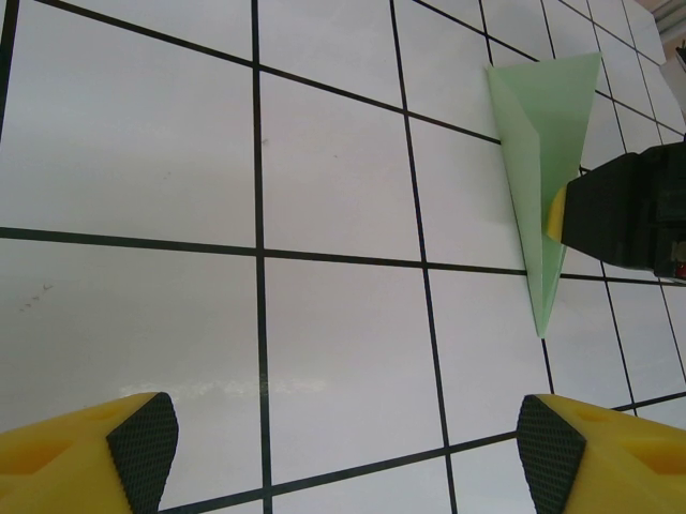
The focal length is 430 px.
[request] So how far away from us is pixel [450, 496] in this picture, in cm? Roughly is fine. Just the number.
[reply] 22
[request] I wonder if pixel [147, 255] is further away from the camera than pixel [590, 330].
[reply] nope
[request] Can you tell how far pixel [656, 243] is from the camera, in cm? Roughly is fine. Just the number.
[reply] 21
[request] From where this photo was taken, how far away is pixel [91, 38], in cm? Roughly is fine. Just the number.
[reply] 18
[request] From where this photo was taken, how far away is pixel [509, 418], in cm? Roughly is fine. Just the number.
[reply] 25
